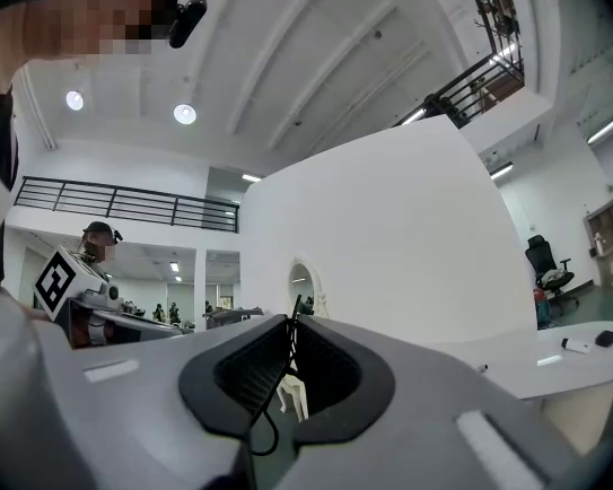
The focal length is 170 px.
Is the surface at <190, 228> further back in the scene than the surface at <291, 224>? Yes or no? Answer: yes
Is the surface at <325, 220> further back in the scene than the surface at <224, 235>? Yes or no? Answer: no
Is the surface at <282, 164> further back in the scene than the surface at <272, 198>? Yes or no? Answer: yes
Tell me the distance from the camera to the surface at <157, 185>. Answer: 3.15 metres
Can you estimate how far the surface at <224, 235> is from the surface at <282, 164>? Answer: 3.39 metres
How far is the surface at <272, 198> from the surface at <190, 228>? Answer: 2.25 metres
